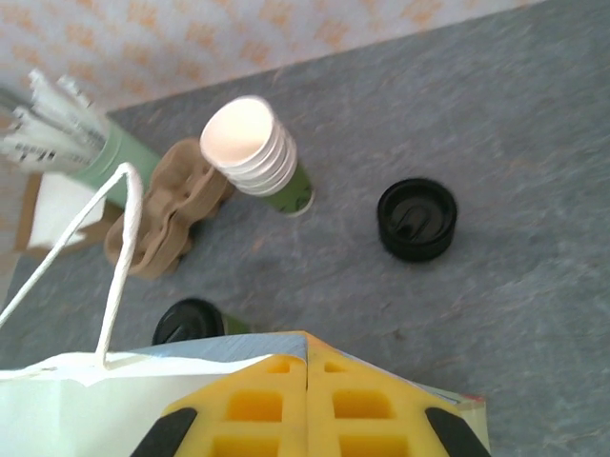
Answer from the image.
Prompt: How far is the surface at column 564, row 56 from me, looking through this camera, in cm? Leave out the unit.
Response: 49.3

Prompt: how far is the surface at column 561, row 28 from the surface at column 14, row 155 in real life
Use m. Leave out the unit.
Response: 0.742

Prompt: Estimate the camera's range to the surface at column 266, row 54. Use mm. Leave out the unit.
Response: 663

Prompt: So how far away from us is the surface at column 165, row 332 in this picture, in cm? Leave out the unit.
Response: 40.8

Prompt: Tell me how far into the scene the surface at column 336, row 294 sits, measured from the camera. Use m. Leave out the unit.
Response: 0.483

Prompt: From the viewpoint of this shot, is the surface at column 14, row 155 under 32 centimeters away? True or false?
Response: False

